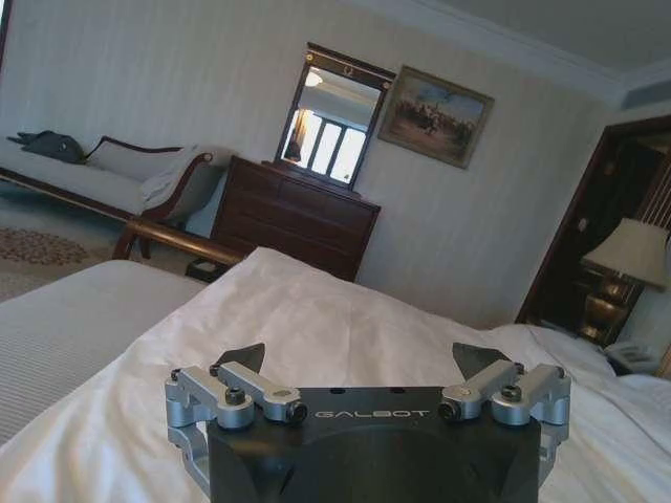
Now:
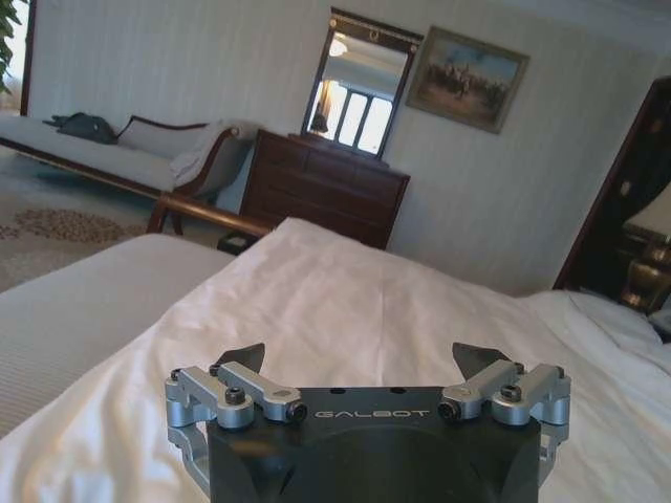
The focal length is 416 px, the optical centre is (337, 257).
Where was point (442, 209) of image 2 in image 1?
[412, 239]
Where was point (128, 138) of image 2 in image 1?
[97, 159]
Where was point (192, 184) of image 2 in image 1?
[162, 208]
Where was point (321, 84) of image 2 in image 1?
[296, 113]
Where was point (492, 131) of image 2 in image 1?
[459, 167]
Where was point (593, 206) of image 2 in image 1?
[554, 241]
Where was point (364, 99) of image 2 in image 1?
[338, 129]
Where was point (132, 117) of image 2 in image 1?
[103, 138]
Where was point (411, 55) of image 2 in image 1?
[384, 91]
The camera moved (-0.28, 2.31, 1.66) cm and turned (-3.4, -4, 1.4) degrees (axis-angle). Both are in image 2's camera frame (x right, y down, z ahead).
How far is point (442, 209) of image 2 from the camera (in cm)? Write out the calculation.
Same point in image 1: (412, 239)
Lens distortion: small
Corrected for the turn = (412, 239) rotated by (3.4, 4, -1.4) degrees = (442, 211)
Parallax in y = 211 - 209 = 2 px, too small to triangulate
Depth ≈ 344.6 cm
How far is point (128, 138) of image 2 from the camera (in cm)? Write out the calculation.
Same point in image 1: (97, 159)
Lens distortion: small
Corrected for the turn = (97, 159) rotated by (3.4, 4, -1.4) degrees = (128, 142)
Parallax in y = 142 - 138 = 4 px, too small to triangulate
Depth ≈ 335.7 cm
